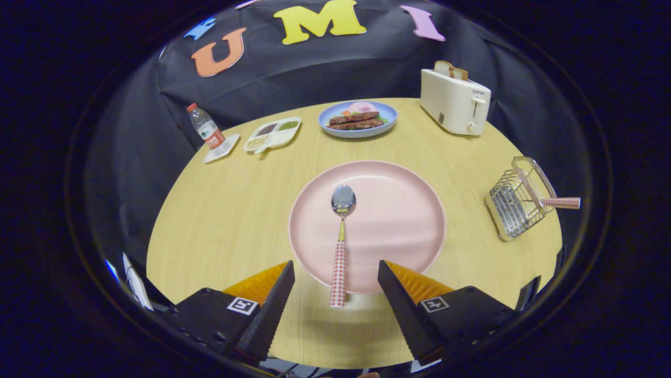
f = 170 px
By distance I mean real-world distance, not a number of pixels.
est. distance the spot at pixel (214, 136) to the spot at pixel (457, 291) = 597mm
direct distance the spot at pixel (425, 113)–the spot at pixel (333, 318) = 589mm
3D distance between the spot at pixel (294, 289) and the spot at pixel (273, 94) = 755mm
